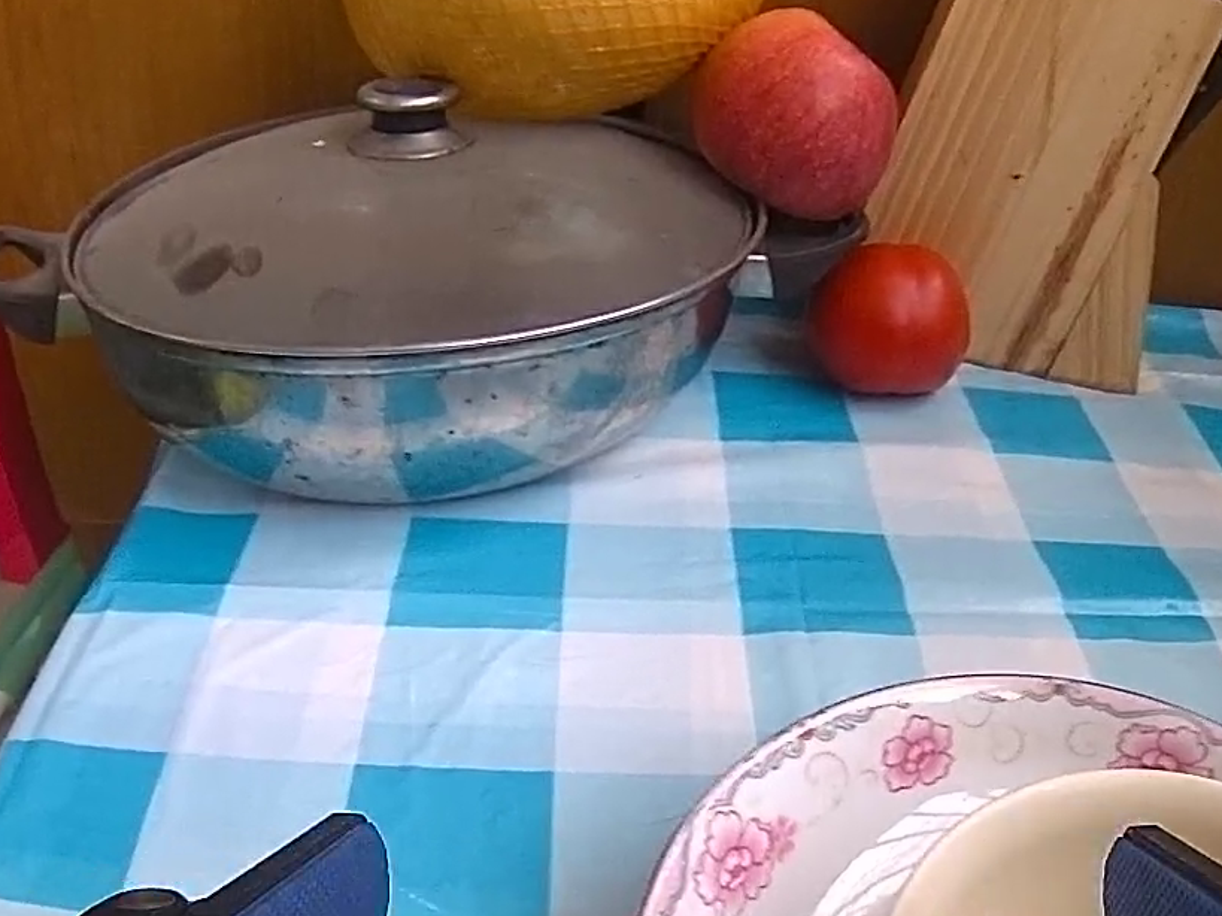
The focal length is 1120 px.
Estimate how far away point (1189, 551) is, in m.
0.412
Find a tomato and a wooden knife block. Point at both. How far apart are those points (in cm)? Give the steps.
Tomato: pixel (893, 320), depth ≈ 44.2 cm
Wooden knife block: pixel (1057, 167), depth ≈ 45.1 cm
Difference across the image ≈ 10.6 cm
Depth difference = 45.1 - 44.2 = 0.9 cm
Distance = sqrt(difference across the image^2 + depth difference^2) = sqrt(10.6^2 + 0.9^2) = 10.6 cm
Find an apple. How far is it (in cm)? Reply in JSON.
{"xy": [796, 115], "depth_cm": 38.5}
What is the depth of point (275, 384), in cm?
30.5
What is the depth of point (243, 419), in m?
0.319
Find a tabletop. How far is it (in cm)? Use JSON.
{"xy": [1057, 525], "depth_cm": 41.6}
